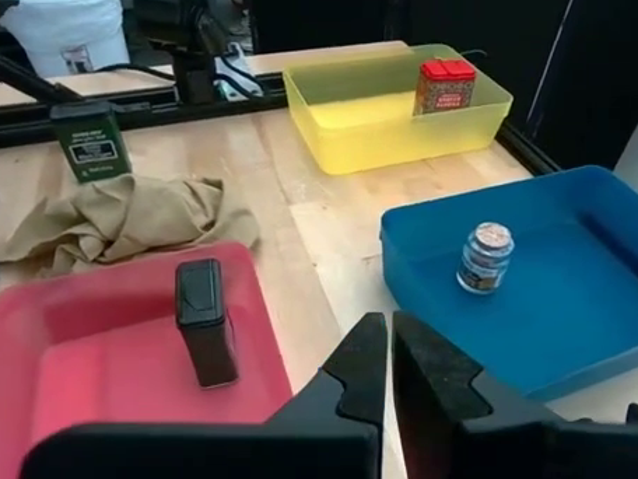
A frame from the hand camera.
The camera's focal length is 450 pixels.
How far should the jaws open to grab the small jar at [481, 269]?
About 39 mm.

Guess the length of the small jar at [481, 269].
About 64 mm.

I'd like the distance from the camera to the small jar at [481, 269].
About 393 mm.

Find the depth of the red tray at [83, 360].
About 353 mm.

